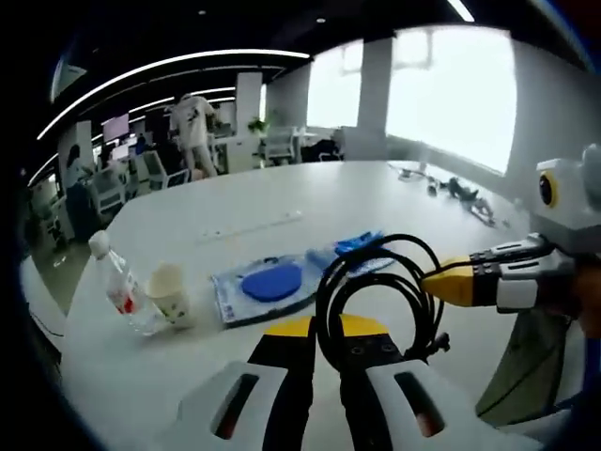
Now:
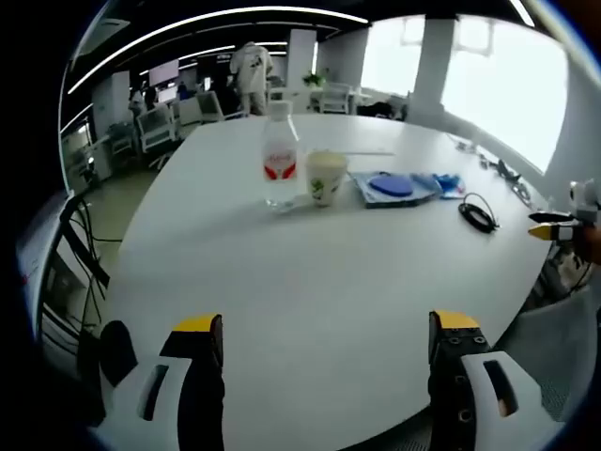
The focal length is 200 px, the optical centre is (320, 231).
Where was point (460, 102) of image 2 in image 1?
[405, 124]
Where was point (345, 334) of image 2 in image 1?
out of view
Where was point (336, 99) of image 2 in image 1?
[281, 143]
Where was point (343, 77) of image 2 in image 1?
[290, 117]
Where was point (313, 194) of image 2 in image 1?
[166, 318]
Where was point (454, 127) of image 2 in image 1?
[402, 150]
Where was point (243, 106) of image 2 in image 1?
[187, 162]
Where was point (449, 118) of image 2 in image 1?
[396, 143]
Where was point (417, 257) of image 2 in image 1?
hidden
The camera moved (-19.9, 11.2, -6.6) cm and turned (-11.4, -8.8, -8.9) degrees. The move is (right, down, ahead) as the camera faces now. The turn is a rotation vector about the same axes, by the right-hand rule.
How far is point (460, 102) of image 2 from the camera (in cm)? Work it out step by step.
Match in image 1: (405, 124)
Lens distortion: too large to triangulate
Estimated depth: about 171.4 cm
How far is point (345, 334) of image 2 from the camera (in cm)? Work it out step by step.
Match in image 1: out of view, so can't triangulate
Estimated depth: about 19.3 cm
